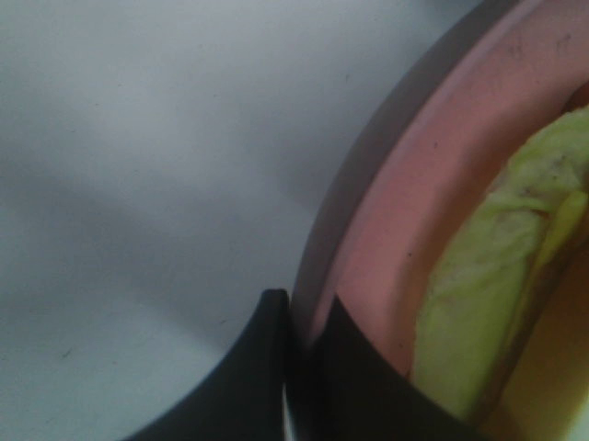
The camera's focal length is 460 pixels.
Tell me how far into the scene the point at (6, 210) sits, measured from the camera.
Approx. 19 cm.
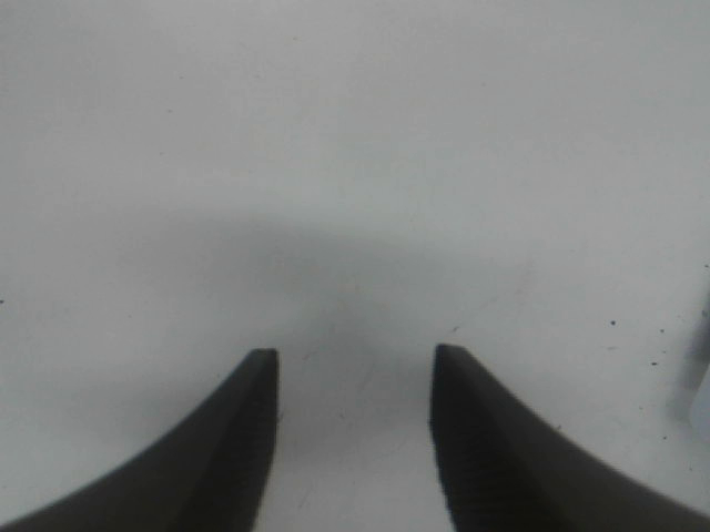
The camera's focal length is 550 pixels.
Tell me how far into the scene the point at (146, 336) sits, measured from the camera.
Approx. 21 cm.
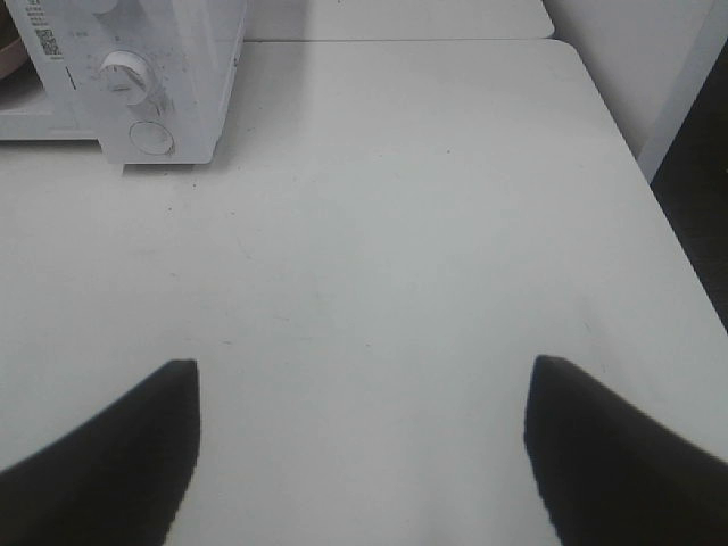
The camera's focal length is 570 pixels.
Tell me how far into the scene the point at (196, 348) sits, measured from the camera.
Approx. 40 cm.
